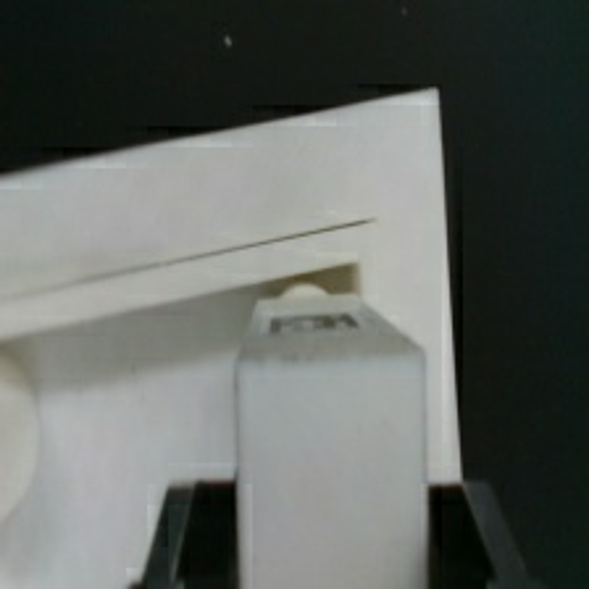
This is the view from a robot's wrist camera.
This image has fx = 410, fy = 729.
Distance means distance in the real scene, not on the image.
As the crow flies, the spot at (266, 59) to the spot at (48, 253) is 82 mm.
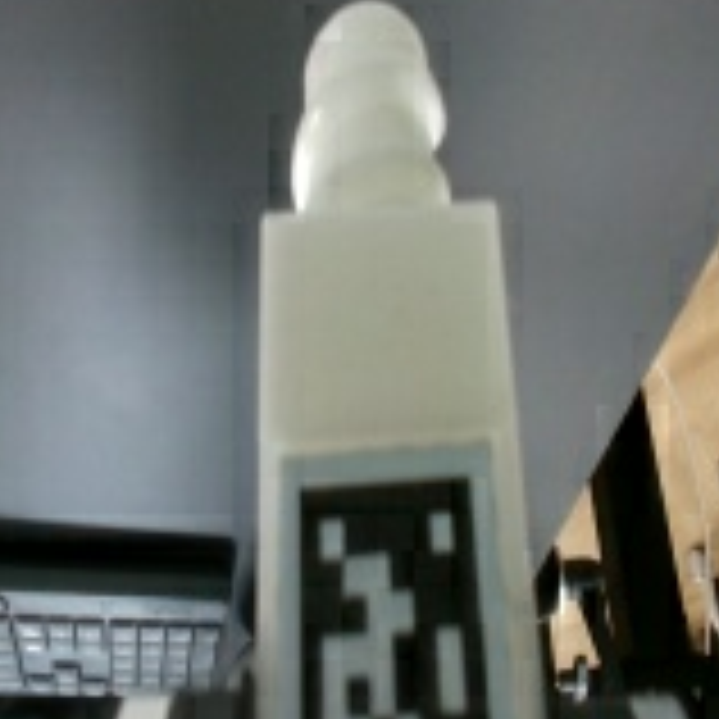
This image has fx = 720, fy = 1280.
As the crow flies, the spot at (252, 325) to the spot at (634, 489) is 646 mm.
